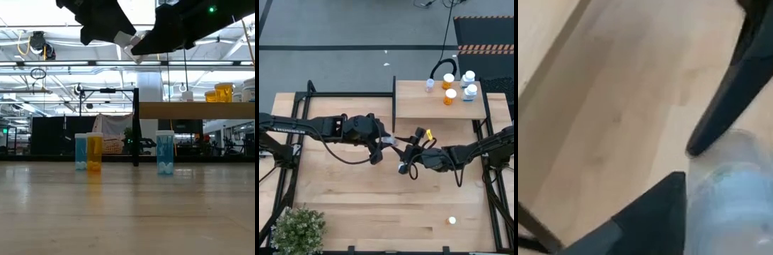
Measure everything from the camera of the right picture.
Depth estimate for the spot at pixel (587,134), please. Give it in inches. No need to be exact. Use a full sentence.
The spot at pixel (587,134) has a depth from the camera of 16 inches.

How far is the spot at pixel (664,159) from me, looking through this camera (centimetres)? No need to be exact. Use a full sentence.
The camera is separated from the spot at pixel (664,159) by 37 centimetres.

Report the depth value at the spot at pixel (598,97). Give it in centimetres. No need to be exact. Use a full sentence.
The distance from the camera to the spot at pixel (598,97) is 42 centimetres.

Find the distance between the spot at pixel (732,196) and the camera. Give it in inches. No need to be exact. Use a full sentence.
The spot at pixel (732,196) appears at a camera distance of 4 inches.

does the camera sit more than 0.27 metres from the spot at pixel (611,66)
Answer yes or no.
Yes.

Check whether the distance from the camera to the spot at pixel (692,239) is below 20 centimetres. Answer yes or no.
Yes.

